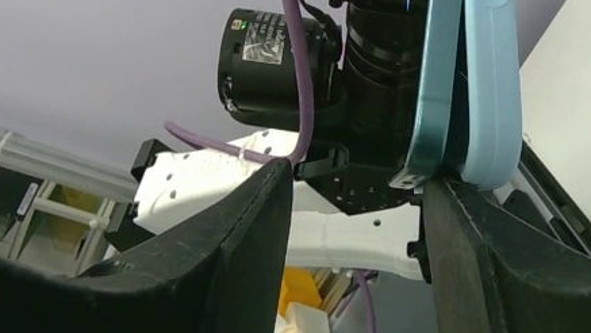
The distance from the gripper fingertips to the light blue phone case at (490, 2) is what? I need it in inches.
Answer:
2.3 inches.
